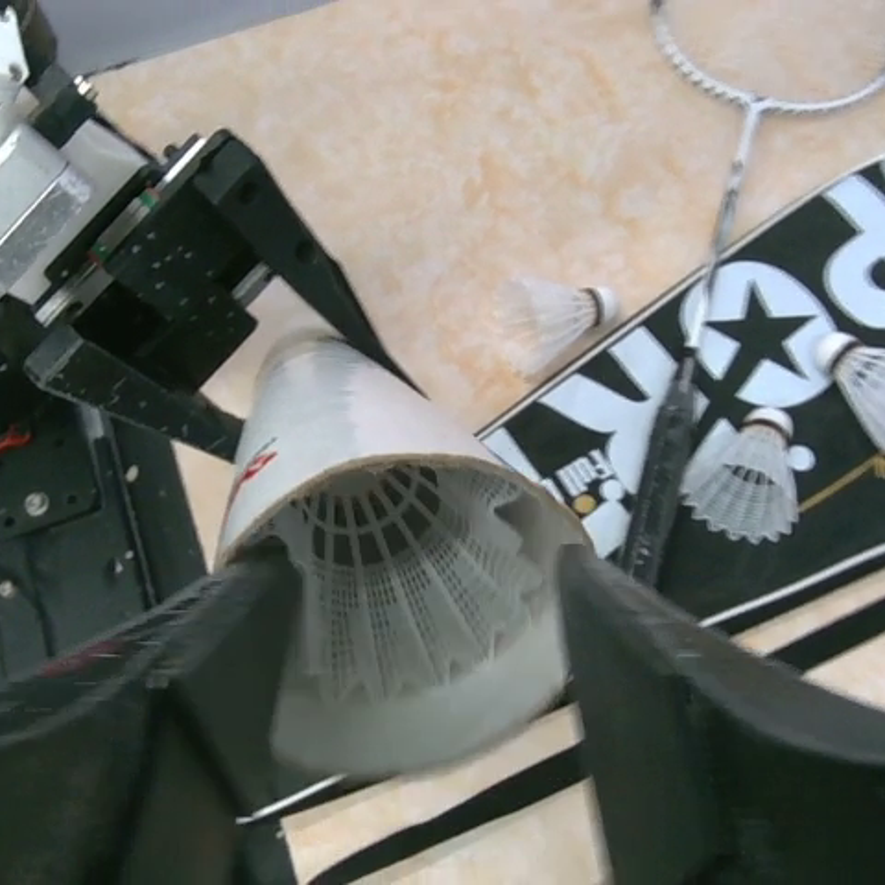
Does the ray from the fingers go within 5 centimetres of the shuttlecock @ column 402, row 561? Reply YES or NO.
YES
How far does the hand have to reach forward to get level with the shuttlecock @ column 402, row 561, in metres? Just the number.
0.022
